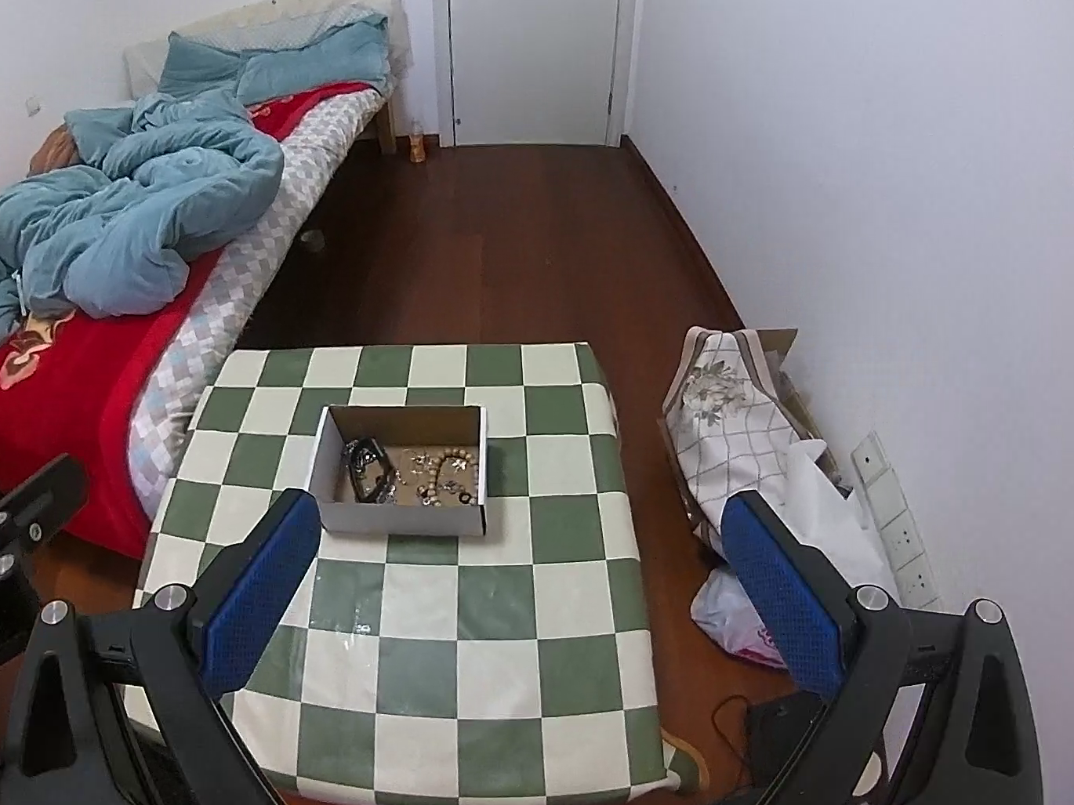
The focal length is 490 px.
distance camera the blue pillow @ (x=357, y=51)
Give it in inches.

It's roughly 67.0 in from the lens.

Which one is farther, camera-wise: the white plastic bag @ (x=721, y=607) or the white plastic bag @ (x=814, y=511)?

The white plastic bag @ (x=721, y=607).

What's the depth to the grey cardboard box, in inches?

I'd say 21.3 in.

